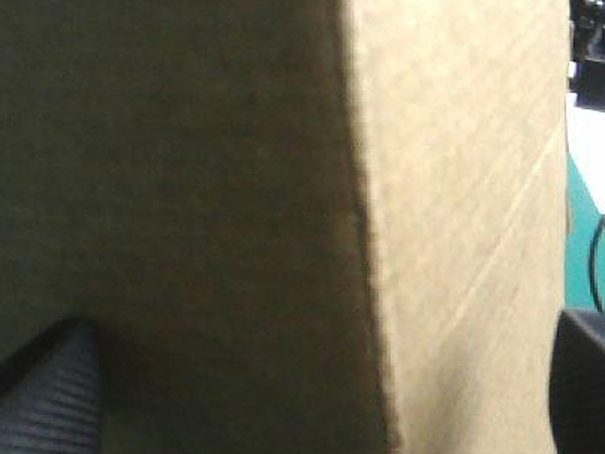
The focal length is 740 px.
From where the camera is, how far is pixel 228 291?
0.10m

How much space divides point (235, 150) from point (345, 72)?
0.73 inches

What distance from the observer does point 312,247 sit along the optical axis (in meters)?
0.09

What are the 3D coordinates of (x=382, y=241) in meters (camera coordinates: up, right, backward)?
(-0.002, 0.010, -0.093)

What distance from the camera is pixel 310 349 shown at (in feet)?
0.34

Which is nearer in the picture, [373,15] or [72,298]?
[373,15]

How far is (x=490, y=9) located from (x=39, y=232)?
8.3 cm

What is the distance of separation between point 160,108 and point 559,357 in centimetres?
7.1

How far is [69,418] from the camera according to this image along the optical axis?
108 mm

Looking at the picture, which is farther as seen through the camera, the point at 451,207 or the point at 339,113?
the point at 451,207

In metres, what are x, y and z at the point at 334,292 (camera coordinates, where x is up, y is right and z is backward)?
(-0.008, 0.004, -0.095)

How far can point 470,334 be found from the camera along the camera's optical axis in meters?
0.14

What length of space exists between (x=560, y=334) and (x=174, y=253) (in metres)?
0.06

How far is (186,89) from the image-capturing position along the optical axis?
9.1 centimetres

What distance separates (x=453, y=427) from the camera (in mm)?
131

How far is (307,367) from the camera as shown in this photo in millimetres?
104

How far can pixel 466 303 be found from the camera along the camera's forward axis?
0.13 meters

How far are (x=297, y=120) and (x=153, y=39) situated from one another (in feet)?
0.07

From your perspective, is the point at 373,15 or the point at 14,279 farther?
the point at 14,279

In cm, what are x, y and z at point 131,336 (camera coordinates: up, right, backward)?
(-1.7, -2.7, -11.9)

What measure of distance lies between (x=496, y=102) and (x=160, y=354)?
0.07 metres
